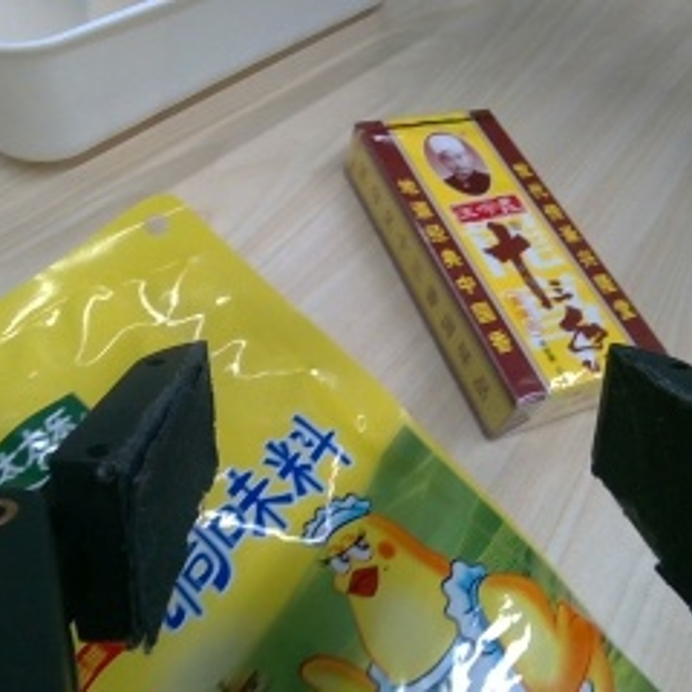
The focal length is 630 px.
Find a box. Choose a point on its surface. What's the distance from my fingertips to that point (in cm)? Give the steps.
Where the fingertips would meet: at (405, 387), depth ≈ 11.4 cm
Box: at (529, 309), depth ≈ 19.1 cm
Ahead = object depth - fingertip depth = 19.1 - 11.4 = 7.7 cm
Right of the fingertips ≈ 4.5 cm
Down from the fingertips ≈ -1.9 cm
Total distance = sqrt(ahead^2 + right^2 + down^2) = sqrt(7.7^2 + 4.5^2 + (-1.9)^2) = 9.1 cm
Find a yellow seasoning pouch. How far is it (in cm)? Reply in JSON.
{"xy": [367, 583], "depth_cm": 13.9}
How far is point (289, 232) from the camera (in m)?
0.223
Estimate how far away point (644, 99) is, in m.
0.317
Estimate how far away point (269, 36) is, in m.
0.255
